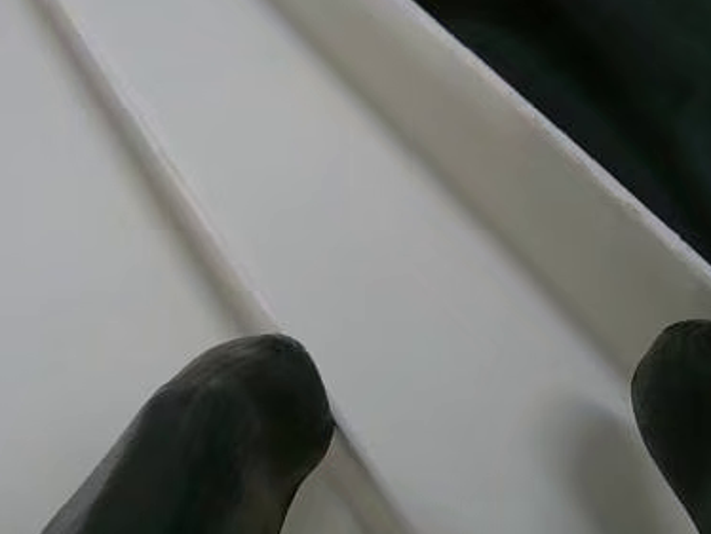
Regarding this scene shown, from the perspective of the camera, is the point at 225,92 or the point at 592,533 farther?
the point at 225,92

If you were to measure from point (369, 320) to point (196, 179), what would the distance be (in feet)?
0.168

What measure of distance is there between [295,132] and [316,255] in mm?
34

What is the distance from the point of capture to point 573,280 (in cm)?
12.9

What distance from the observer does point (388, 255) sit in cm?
14.3

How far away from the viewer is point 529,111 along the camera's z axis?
0.140 meters

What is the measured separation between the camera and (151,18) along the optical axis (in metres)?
0.196

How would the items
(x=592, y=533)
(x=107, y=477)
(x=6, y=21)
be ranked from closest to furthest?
(x=107, y=477) < (x=592, y=533) < (x=6, y=21)

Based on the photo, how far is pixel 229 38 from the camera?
18.7 centimetres

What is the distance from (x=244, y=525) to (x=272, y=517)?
13 millimetres

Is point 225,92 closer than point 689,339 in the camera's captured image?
No

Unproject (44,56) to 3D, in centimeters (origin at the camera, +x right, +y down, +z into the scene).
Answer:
(-7.5, -5.1, 19.9)

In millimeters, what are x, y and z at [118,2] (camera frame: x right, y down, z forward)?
(-58, -65, 201)

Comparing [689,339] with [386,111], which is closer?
[689,339]

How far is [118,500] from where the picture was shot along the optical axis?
0.066 meters

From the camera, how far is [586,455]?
11.0cm

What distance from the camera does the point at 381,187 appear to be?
0.153 metres

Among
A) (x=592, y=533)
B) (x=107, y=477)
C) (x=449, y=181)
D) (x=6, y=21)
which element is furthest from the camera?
(x=6, y=21)

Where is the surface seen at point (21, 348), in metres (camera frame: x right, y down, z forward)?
(-0.061, 0.015, 0.147)

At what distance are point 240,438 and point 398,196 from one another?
8.3cm

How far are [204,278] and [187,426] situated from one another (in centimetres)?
7.7

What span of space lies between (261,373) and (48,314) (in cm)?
7.6

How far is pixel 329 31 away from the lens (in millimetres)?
178
